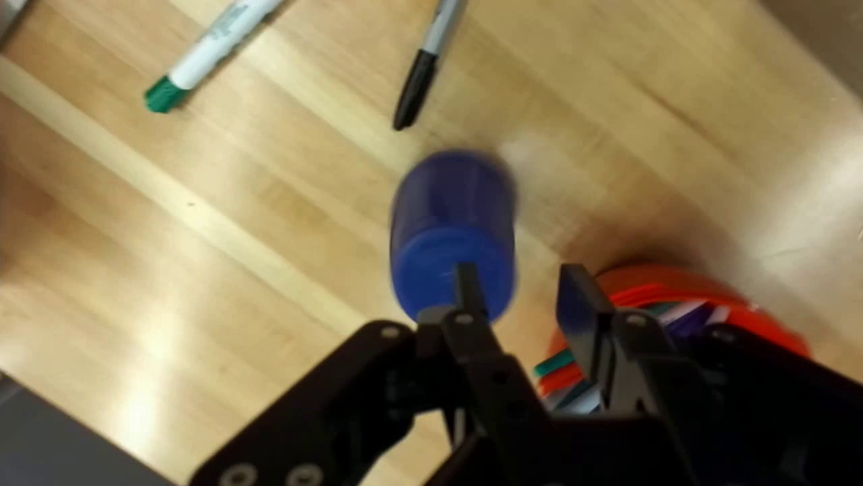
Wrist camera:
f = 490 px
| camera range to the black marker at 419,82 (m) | 0.29 |
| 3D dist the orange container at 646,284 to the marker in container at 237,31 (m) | 0.28 |
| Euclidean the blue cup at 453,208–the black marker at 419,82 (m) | 0.09 |
